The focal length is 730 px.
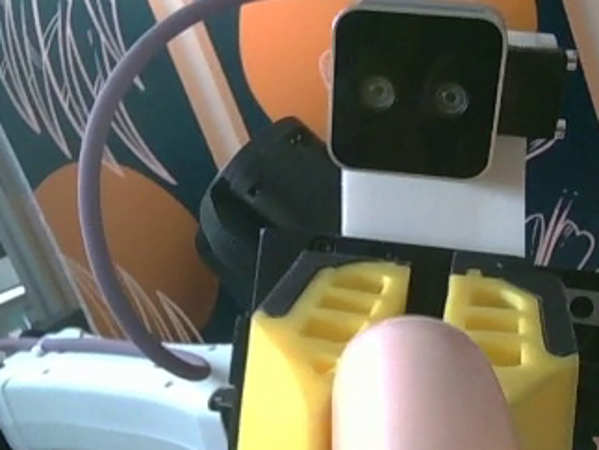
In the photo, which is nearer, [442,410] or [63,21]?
[442,410]

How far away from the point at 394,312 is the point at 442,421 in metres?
0.076

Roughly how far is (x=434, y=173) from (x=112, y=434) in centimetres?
27.6

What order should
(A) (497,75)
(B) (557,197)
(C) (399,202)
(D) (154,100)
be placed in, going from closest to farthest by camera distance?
(A) (497,75), (C) (399,202), (B) (557,197), (D) (154,100)

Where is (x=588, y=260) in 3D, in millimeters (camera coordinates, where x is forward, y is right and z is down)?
(646, 263, 32)

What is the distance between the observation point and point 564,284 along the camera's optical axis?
0.180m

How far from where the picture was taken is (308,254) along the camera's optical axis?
179 mm

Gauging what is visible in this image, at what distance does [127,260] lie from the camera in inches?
31.59

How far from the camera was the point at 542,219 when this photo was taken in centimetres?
64.7

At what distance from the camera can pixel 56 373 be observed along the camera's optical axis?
1.335ft

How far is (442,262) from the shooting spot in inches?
7.27

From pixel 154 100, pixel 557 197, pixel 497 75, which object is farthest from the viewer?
pixel 154 100

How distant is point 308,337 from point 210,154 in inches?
24.11

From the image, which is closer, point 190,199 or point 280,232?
point 280,232

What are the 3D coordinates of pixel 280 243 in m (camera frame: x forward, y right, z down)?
(0.194, -0.004, 0.005)

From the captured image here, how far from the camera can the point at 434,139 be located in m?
0.179

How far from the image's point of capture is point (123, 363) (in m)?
0.396

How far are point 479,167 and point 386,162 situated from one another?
23 mm

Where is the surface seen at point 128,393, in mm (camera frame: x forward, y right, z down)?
(376, -85, 85)

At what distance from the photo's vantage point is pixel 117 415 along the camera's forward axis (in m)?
0.385

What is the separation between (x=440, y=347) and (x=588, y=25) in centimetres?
57.5

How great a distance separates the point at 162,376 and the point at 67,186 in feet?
1.545
